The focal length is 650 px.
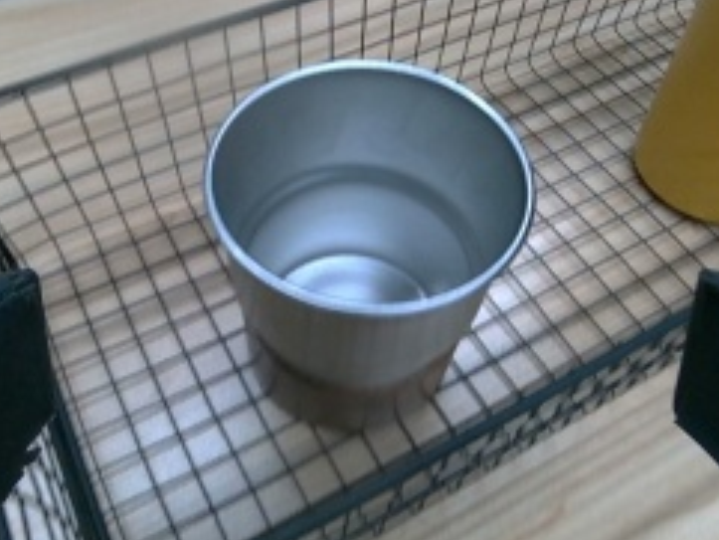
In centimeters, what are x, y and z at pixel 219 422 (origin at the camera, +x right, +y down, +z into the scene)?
(-4.5, 4.9, 20.5)

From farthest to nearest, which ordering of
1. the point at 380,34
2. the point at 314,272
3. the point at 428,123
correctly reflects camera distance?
the point at 380,34 → the point at 314,272 → the point at 428,123

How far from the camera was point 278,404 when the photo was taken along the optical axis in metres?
0.205

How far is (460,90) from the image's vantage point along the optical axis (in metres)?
0.174

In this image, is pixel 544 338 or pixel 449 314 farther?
pixel 544 338

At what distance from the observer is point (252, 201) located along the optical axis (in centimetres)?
19.0

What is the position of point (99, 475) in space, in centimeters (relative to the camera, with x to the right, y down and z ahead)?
(-8.0, 6.3, 19.3)

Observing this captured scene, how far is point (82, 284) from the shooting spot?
22.7 centimetres

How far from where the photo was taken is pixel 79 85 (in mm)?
283

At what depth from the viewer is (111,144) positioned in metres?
0.266

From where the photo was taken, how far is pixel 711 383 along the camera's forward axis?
3.33 inches

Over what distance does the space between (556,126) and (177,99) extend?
0.166 m

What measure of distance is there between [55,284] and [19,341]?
16.7cm

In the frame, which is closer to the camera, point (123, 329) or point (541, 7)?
point (123, 329)

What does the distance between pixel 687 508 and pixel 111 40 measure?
29.9cm

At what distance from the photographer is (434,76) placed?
0.175 meters

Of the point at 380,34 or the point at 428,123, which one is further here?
the point at 380,34

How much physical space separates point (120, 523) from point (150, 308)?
7.2cm

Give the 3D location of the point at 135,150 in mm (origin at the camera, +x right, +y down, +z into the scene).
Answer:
(-94, -50, 264)

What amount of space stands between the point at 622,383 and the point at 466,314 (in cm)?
9.1

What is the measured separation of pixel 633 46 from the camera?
319 mm

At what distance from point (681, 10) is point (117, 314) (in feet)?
1.014

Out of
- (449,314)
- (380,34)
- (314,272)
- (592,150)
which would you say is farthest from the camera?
(380,34)
